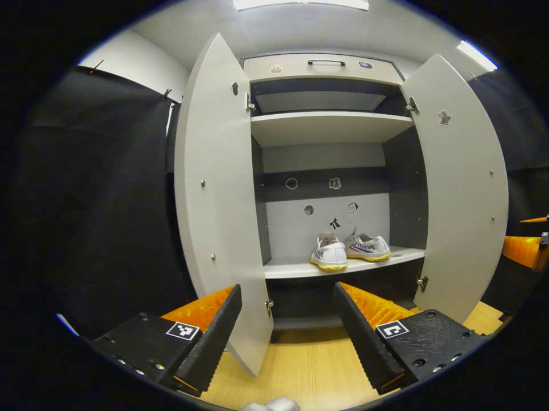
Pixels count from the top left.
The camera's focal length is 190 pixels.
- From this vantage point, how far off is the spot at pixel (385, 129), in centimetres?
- Around 44.6 centimetres.
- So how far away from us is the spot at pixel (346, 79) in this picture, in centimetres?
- Around 38.7 centimetres.
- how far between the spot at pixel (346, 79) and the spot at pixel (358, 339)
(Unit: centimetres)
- Around 62.8 centimetres.
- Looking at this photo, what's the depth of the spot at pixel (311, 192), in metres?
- Around 0.632 metres.
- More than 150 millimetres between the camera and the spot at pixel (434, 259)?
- Yes.
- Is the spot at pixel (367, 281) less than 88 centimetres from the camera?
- Yes.
